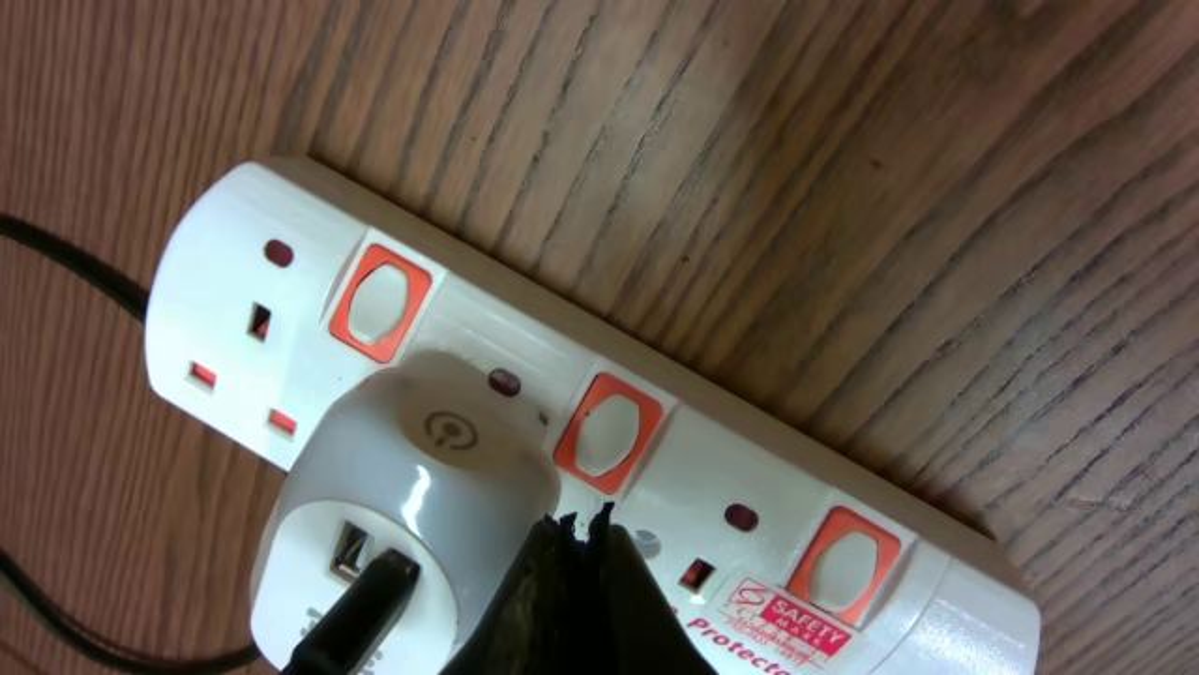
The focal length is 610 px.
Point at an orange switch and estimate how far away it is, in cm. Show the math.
Location: (851, 555)
Endpoints: (821, 607), (870, 523)
Span in pixels = √((870 − 821)² + (607 − 523)²) = 97 px
Actual span ≈ 2.0 cm
Distance = focal length × actual span ÷ span in pixels = 610 × 2.0 ÷ 97 = 12.6 cm
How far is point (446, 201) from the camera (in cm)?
13.9
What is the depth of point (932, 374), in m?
0.127
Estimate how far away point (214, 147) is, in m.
0.149
